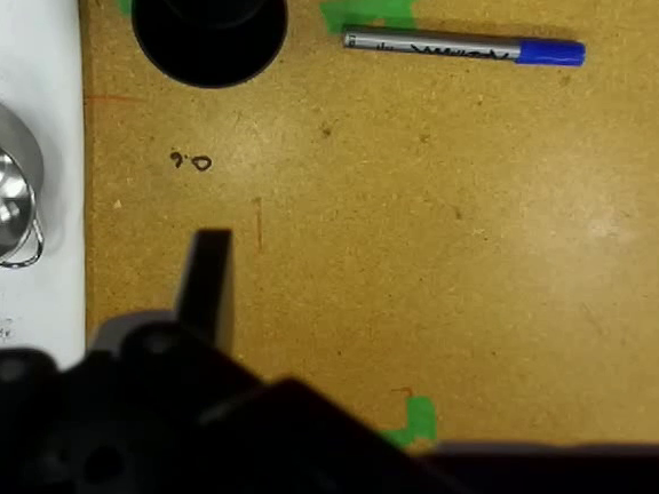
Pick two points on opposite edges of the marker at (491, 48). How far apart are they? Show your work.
True span ≈ 16.8 cm
Opposite edges: (343, 38), (584, 55)
Span in pixels = √((584 − 343)² + (55 − 38)²) = 242 px
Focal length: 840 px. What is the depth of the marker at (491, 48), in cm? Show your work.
Depth = focal length × true span ÷ span in pixels = 840 × 16.8 ÷ 242 = 58.3 cm
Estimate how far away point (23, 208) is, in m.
0.566
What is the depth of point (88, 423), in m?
0.110
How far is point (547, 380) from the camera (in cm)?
76.6
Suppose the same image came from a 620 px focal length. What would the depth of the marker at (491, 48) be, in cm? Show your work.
Depth = focal length × true span ÷ span in pixels = 620 × 16.8 ÷ 242 = 43.0 cm
